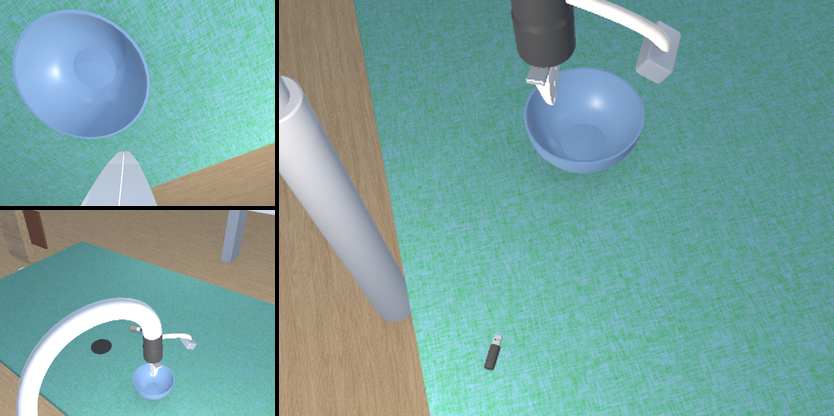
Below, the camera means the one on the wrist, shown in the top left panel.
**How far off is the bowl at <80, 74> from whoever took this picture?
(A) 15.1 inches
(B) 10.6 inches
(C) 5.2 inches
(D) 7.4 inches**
B

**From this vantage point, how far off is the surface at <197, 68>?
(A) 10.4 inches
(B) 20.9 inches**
A

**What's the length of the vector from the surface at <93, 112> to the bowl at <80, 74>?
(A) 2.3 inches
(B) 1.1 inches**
A

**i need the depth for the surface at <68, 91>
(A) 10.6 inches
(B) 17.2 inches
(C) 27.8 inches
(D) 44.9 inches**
A

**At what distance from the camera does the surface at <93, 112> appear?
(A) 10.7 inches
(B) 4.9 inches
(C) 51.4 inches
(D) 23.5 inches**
A

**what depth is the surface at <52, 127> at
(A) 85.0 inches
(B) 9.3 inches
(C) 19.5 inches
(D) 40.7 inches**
B

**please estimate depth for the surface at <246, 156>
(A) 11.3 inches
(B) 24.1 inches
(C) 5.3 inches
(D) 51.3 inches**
D

